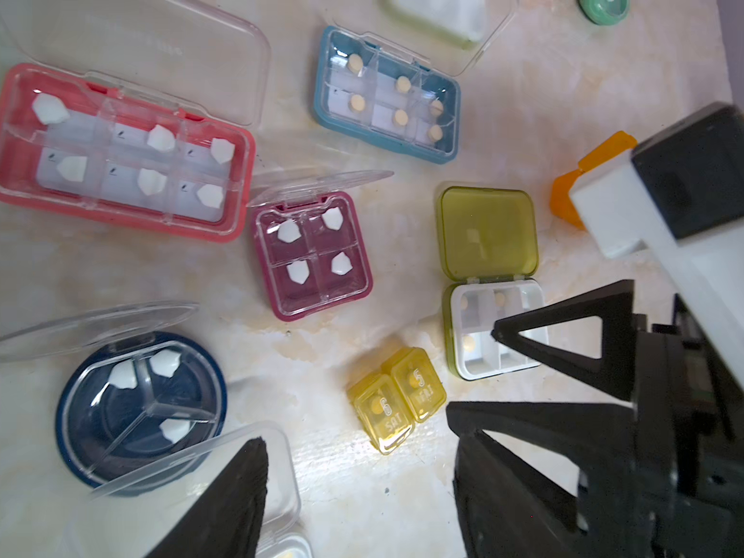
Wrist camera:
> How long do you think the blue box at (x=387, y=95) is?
116 millimeters
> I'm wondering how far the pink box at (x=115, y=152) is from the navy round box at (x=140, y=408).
126 millimeters
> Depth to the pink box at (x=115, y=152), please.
171 millimeters
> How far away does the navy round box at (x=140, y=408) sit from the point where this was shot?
162 millimeters
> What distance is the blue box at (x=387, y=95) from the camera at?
240 millimeters
